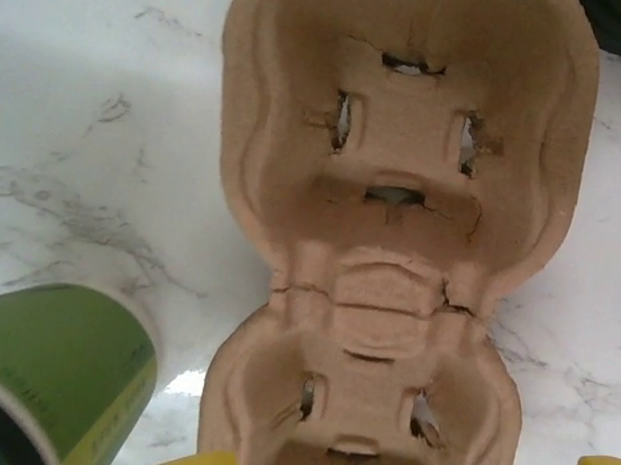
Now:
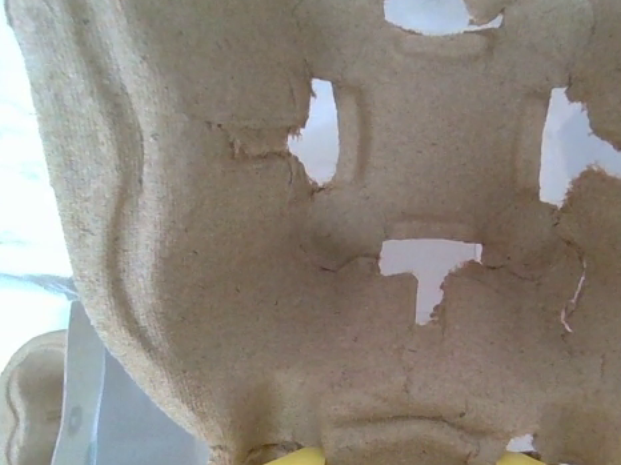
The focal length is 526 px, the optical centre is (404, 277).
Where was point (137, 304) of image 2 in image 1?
moved
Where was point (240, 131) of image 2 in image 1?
moved
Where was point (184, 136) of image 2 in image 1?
moved
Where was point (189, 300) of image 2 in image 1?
moved
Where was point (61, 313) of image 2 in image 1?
out of view
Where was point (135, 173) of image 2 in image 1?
moved
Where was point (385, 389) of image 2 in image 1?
moved
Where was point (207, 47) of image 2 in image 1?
moved
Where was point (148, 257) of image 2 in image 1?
moved
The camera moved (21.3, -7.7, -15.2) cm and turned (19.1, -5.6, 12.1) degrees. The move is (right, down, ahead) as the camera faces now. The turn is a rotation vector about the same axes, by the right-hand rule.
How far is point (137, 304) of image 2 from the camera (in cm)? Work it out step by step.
In image 1: it moved, so can't triangulate
Estimated depth: about 7.7 cm
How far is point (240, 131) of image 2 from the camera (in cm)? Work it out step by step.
In image 1: it moved, so can't triangulate
Estimated depth: about 8.0 cm
